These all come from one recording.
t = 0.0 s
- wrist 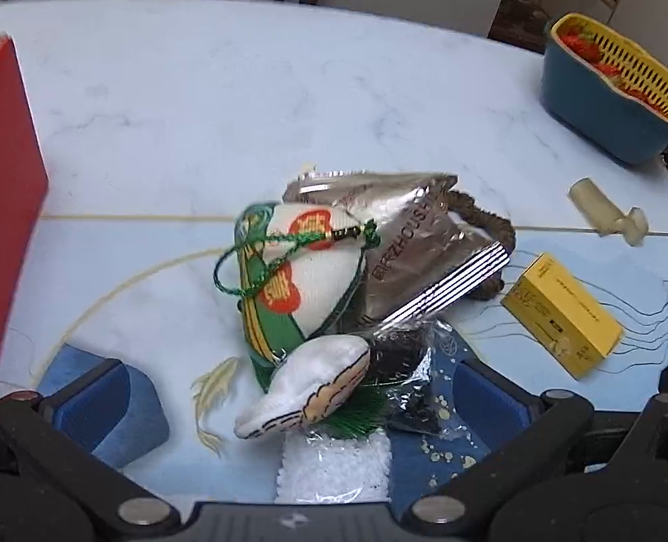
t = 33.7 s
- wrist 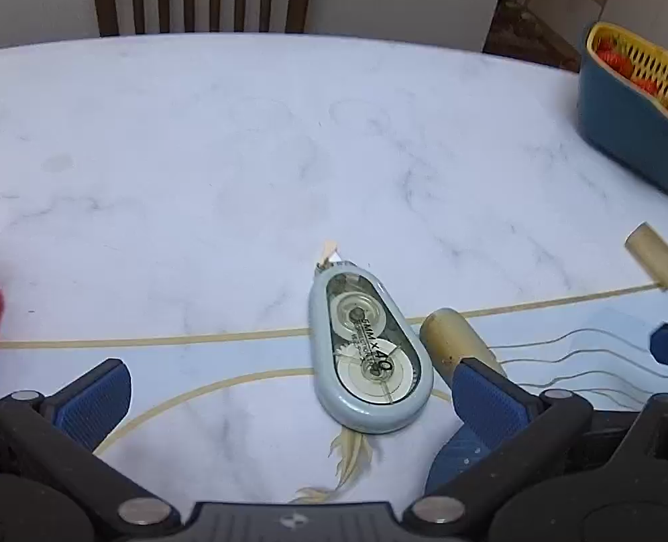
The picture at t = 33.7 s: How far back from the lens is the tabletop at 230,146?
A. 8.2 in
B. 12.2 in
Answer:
B. 12.2 in
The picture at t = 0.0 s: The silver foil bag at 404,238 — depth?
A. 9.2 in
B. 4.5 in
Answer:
A. 9.2 in
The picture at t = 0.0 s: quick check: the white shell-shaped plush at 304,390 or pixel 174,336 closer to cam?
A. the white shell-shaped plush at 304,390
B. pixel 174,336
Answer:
A. the white shell-shaped plush at 304,390
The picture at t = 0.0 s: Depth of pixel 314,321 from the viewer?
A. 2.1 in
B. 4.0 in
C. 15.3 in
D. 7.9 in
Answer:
D. 7.9 in
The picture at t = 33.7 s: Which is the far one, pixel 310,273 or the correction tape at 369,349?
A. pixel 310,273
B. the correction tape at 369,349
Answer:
A. pixel 310,273
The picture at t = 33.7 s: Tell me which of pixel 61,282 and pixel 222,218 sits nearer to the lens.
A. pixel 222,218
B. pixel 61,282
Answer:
B. pixel 61,282
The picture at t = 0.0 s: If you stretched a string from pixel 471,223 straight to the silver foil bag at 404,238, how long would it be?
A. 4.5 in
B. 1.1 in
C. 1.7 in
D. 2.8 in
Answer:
A. 4.5 in
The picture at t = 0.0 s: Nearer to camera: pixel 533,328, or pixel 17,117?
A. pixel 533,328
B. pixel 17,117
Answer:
B. pixel 17,117
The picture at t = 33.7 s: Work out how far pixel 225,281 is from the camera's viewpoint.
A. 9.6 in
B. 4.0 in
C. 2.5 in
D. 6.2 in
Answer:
A. 9.6 in
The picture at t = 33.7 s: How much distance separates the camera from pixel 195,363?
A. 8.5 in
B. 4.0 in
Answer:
A. 8.5 in
